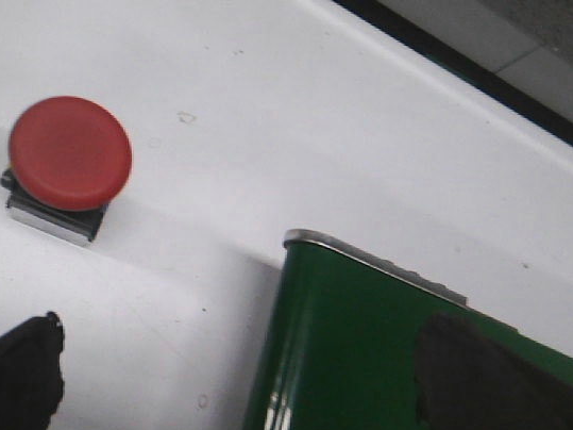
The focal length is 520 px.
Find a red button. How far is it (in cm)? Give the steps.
Pixel: (68, 146)
Edges: (70, 97), (70, 210)
Span in pixels = 210 - 97 = 113 px
True span: about 3.8 cm
Distance from the camera = focal length * true span / span in pixels = 520 * 3.8 / 113 = 17.5 cm
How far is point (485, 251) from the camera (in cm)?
32.9
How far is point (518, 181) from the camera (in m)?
0.35
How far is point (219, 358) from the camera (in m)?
0.25
